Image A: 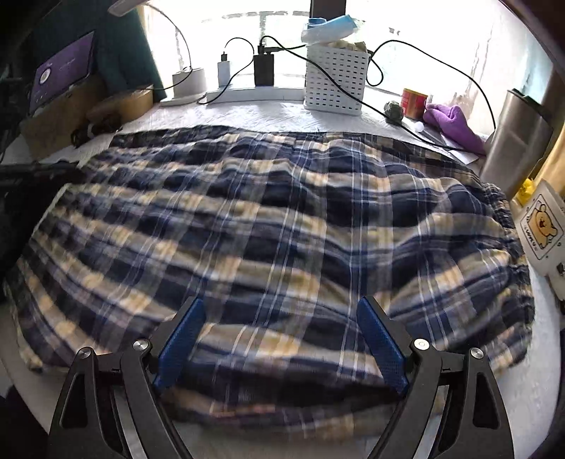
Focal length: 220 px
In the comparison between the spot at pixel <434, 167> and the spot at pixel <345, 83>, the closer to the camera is the spot at pixel <434, 167>.
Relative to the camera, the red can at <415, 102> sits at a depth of 300 millimetres.
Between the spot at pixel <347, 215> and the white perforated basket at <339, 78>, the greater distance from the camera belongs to the white perforated basket at <339, 78>.
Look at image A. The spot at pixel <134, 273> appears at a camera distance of 120 millimetres.
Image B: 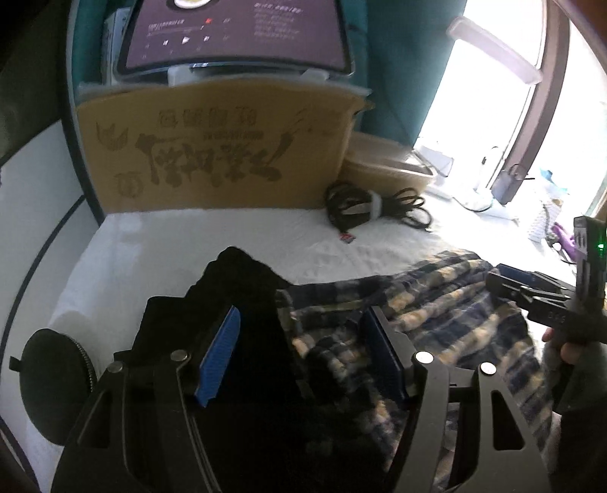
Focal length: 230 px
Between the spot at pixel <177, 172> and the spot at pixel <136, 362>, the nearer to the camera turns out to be the spot at pixel <136, 362>.
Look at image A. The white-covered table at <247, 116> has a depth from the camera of 290 millimetres.
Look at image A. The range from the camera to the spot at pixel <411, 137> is 266 millimetres.
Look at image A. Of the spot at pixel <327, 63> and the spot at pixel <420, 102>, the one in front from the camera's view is the spot at pixel <327, 63>.
